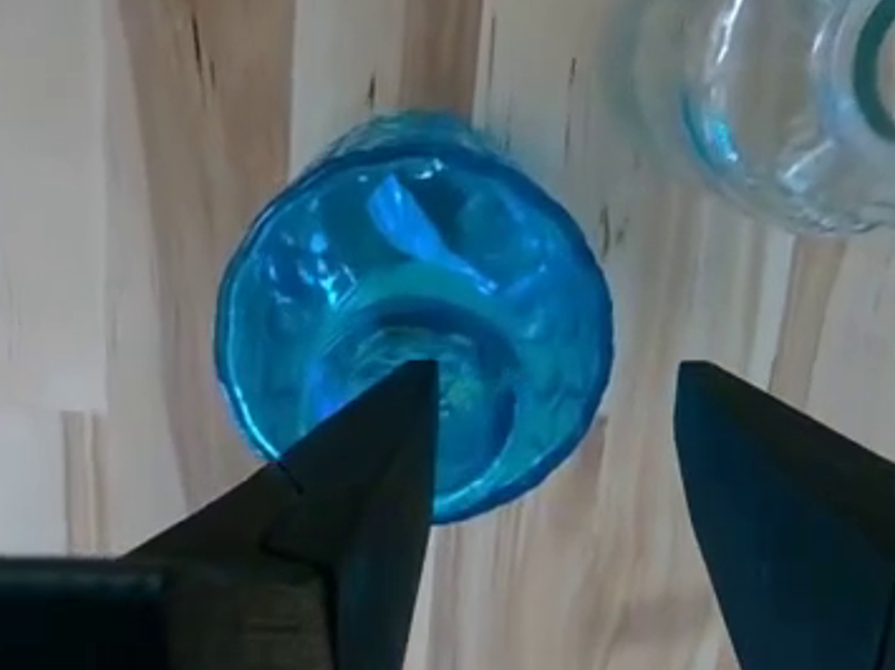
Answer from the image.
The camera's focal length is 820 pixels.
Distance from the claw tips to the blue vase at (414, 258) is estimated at 32 mm.
